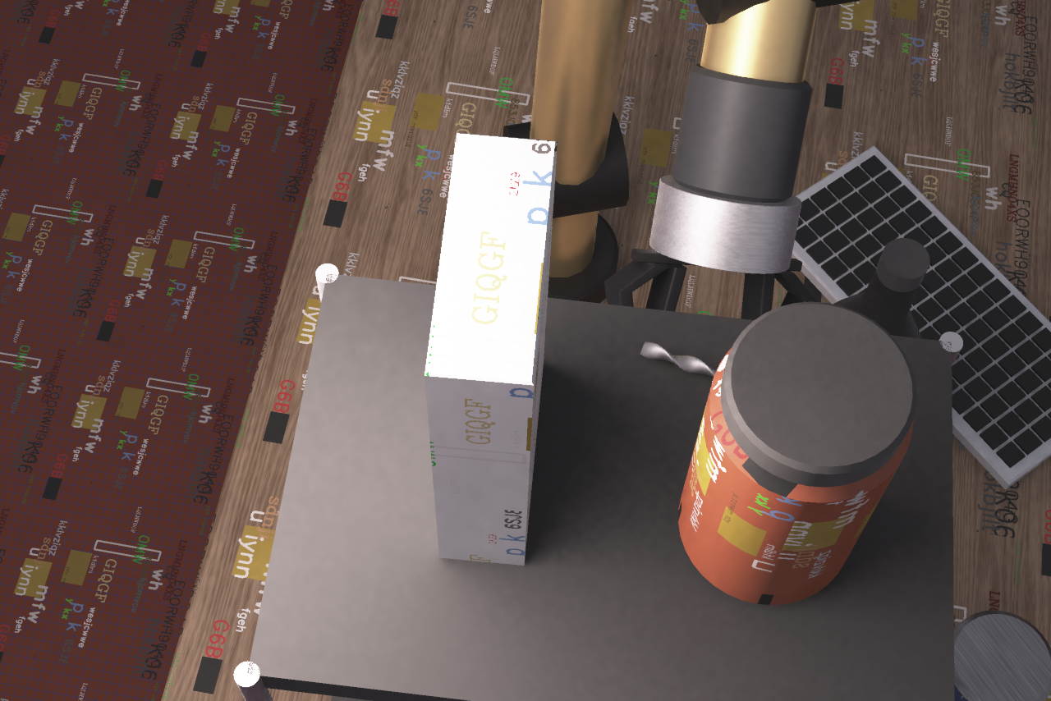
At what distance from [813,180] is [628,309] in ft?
2.366

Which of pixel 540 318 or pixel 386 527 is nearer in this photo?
pixel 540 318

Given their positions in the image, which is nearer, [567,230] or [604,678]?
[604,678]

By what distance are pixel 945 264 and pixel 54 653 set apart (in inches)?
47.87

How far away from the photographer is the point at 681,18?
1.482 m

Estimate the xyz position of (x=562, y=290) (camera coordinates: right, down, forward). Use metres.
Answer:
(0.030, -0.048, 1.306)

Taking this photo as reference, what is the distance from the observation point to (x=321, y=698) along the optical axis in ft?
3.882

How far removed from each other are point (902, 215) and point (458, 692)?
843mm

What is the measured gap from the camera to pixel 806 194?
137.9 centimetres

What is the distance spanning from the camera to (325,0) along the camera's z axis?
247.0 centimetres

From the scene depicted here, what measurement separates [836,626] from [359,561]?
0.197m

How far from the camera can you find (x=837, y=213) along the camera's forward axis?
4.486 ft

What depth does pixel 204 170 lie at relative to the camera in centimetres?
232.2

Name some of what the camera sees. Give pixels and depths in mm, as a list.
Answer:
- box (489, 345): 522 mm
- jar (795, 451): 544 mm

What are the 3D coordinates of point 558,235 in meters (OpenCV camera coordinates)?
(0.026, -0.090, 1.254)

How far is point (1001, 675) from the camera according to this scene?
108.8 centimetres

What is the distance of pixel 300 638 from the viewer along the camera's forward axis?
650 millimetres
